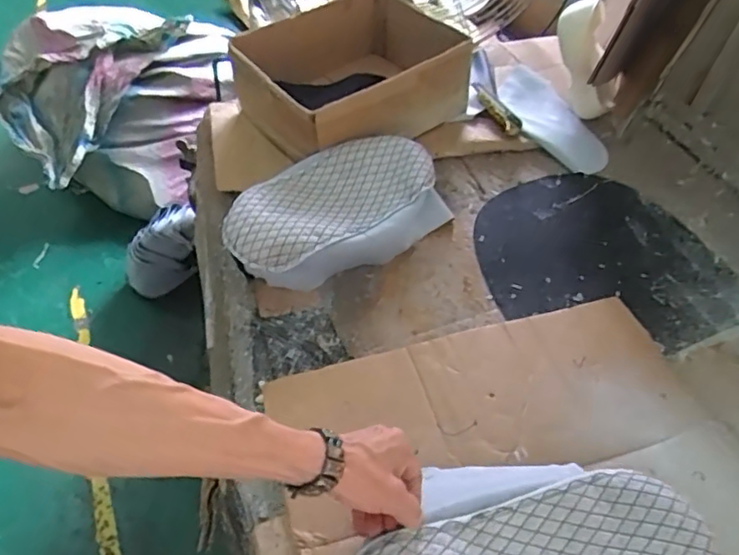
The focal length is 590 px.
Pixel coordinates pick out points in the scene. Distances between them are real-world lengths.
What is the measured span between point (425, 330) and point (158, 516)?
874 millimetres

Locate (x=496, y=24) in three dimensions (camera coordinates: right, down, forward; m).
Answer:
(0.312, -0.622, 1.461)

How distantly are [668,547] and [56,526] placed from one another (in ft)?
4.159

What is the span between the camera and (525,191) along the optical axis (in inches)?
37.87

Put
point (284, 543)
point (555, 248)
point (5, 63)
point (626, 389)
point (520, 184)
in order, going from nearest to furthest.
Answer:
1. point (284, 543)
2. point (626, 389)
3. point (555, 248)
4. point (520, 184)
5. point (5, 63)

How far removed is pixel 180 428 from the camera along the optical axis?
404mm

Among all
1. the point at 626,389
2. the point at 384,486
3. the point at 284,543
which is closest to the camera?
the point at 384,486

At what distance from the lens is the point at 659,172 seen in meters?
1.019

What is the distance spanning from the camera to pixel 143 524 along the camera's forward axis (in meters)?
1.296

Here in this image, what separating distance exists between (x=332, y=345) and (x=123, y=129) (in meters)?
1.371

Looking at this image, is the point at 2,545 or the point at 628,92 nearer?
the point at 628,92

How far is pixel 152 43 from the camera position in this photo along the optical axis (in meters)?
1.798

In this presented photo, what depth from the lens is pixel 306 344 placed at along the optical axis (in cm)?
76.7

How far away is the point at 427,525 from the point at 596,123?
0.833 m

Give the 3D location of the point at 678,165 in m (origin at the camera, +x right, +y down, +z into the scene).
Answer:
(0.534, -0.194, 1.027)

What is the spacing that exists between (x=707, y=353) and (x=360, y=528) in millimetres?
522

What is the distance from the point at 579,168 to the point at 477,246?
0.906ft

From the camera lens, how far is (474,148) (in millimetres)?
1007

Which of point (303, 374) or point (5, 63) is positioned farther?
point (5, 63)

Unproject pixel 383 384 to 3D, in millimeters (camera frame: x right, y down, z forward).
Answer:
(17, 130, 720)

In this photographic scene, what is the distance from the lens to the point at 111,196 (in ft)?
6.212

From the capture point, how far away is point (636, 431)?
0.690 m

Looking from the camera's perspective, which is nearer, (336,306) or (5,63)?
(336,306)
